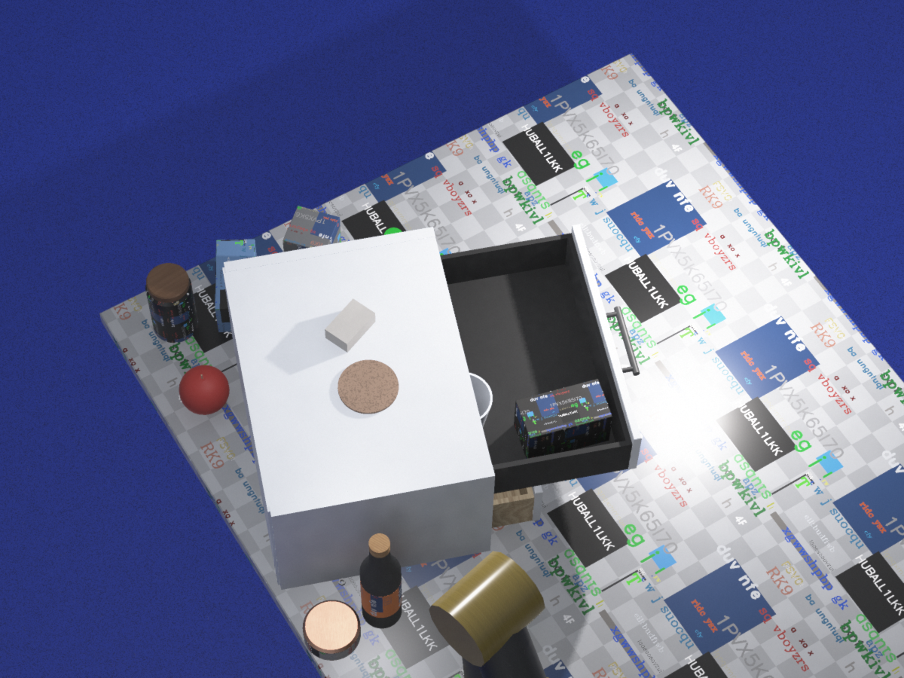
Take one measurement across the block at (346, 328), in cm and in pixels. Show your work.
Physical size ≈ 7.3 cm
Edges: (334, 343), (366, 307)
Size in the image = √((366 − 334)² + (343 − 307)²) = 48 px
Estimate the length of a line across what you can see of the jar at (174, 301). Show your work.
Physical size ≈ 7.0 cm
Edges: (149, 307), (194, 298)
Size in the image = √((194 − 149)² + (307 − 298)²) = 46 px
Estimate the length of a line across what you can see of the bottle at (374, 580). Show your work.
Physical size ≈ 5.8 cm
Edges: (360, 581), (401, 580)
Size in the image = √((401 − 360)² + (581 − 580)²) = 41 px
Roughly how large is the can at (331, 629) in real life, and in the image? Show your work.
Physical size ≈ 9.0 cm
Edges: (331, 600), (331, 660)
Size in the image = 660 − 600 = 60 px
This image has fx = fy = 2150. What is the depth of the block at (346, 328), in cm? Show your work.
Distance = focal length × physical size / size in the image = 2150 × 7.3 / 48 = 327.0 cm
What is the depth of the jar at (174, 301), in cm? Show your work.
Distance = focal length × physical size / size in the image = 2150 × 7.0 / 46 = 327.2 cm
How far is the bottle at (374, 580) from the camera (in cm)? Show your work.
Distance = focal length × physical size / size in the image = 2150 × 5.8 / 41 = 304.1 cm
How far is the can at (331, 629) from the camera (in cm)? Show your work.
Distance = focal length × physical size / size in the image = 2150 × 9.0 / 60 = 322.5 cm
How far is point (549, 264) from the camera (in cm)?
335.4
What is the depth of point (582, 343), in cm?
328.9
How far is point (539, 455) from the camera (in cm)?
317.4
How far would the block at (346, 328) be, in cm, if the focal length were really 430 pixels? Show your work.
Distance = focal length × physical size / size in the image = 430 × 7.3 / 48 = 65.4 cm
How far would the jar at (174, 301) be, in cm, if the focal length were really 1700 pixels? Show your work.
Distance = focal length × physical size / size in the image = 1700 × 7.0 / 46 = 258.7 cm
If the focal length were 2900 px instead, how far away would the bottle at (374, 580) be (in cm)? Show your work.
Distance = focal length × physical size / size in the image = 2900 × 5.8 / 41 = 410.2 cm
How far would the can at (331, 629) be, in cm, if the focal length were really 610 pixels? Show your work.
Distance = focal length × physical size / size in the image = 610 × 9.0 / 60 = 91.5 cm
